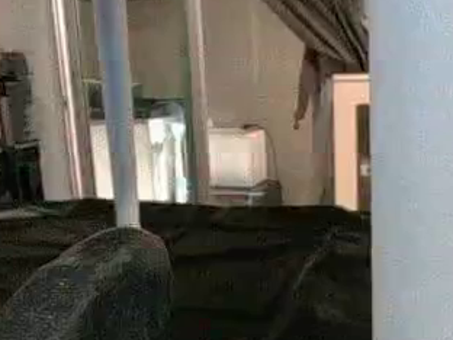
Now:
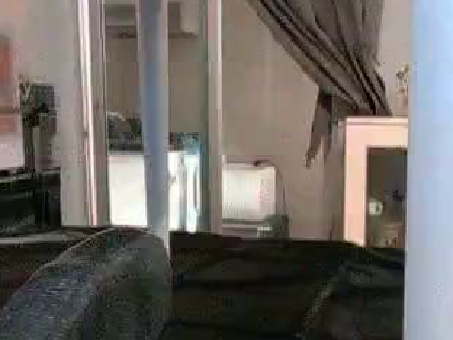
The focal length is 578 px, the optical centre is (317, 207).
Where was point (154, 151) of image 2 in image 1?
[116, 117]
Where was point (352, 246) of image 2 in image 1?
[341, 212]
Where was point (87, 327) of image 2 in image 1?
on the gripper
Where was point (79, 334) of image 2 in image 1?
on the gripper
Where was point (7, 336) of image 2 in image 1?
on the gripper
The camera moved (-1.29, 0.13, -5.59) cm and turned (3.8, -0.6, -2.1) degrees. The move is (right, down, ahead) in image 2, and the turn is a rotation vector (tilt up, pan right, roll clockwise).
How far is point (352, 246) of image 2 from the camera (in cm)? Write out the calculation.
Same point in image 1: (341, 212)
Lens distortion: small
Corrected for the turn = (341, 212) rotated by (-3.8, 0.6, 2.1) degrees = (346, 251)
Disparity in x = 346 - 352 = -6 px, too small to triangulate
Depth ≈ 75.7 cm
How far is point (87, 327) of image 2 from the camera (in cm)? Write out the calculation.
Same point in image 1: it moves with the camera, so can't triangulate
Depth ≈ 7.1 cm
